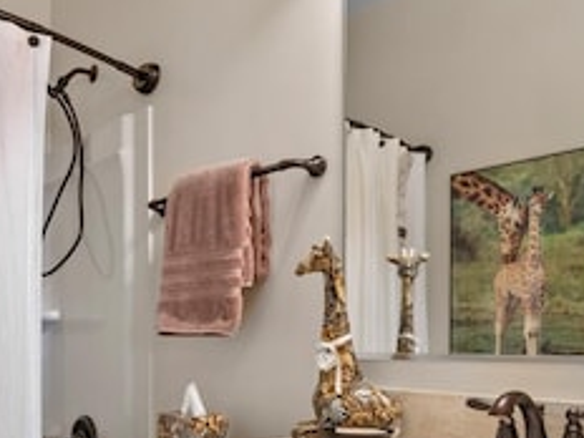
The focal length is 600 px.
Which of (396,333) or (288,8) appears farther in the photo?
(288,8)

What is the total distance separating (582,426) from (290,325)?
646 millimetres

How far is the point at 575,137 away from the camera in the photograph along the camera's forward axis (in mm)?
1135

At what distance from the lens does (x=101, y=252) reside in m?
2.02

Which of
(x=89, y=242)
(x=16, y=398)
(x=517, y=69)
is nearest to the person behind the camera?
(x=517, y=69)

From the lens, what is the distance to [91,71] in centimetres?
210

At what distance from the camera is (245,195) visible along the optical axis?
58.2 inches

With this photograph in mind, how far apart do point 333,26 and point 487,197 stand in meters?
0.54

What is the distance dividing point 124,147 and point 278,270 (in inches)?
31.7

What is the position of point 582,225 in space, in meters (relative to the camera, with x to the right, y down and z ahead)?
(0.47, 0.02, 1.10)

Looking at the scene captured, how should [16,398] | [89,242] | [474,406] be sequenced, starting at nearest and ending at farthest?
1. [474,406]
2. [16,398]
3. [89,242]

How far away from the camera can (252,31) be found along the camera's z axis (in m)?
1.66

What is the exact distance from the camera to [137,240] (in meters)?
1.91

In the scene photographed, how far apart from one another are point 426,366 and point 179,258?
2.25ft

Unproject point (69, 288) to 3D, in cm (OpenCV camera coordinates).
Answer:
(-84, 26, 215)

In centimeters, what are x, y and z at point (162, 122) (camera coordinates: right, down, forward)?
(-41, -28, 188)

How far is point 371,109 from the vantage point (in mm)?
1392

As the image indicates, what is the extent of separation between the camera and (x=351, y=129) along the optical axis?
4.63 ft

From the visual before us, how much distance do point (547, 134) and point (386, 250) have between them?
355mm

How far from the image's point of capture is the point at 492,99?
1253mm

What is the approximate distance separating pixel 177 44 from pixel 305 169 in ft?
2.27

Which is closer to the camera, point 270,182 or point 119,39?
point 270,182

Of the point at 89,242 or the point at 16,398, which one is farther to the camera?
the point at 89,242
